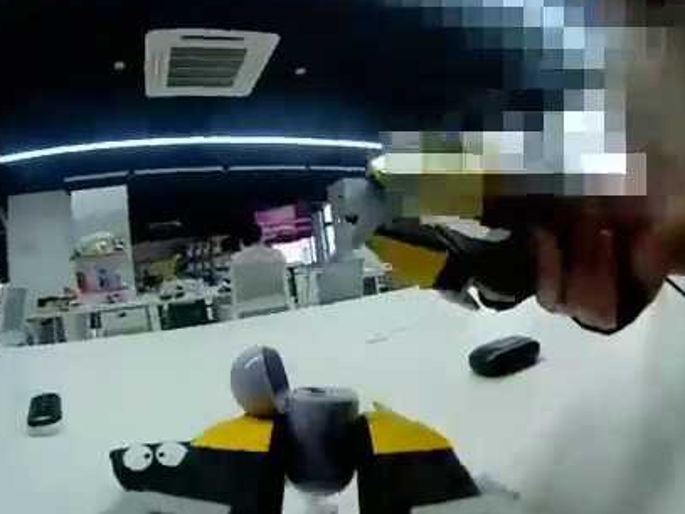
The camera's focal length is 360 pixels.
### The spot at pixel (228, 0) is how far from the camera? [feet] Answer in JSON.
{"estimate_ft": 6.0}

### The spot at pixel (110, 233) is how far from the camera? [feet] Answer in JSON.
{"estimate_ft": 11.0}

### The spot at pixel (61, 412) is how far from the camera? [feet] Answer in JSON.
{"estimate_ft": 0.9}

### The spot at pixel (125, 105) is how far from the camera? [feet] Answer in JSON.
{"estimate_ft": 8.7}

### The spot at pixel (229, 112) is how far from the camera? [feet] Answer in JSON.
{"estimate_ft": 11.0}

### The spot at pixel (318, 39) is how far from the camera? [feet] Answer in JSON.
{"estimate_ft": 8.1}

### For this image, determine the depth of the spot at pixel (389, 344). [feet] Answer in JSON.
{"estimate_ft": 1.9}

